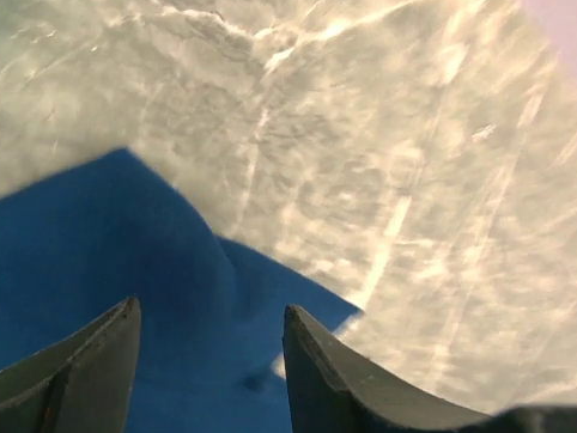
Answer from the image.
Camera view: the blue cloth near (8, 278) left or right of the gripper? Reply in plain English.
From what I can see, left.
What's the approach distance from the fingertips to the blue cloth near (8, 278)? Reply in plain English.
Roughly 1.9 inches ahead of the tips.
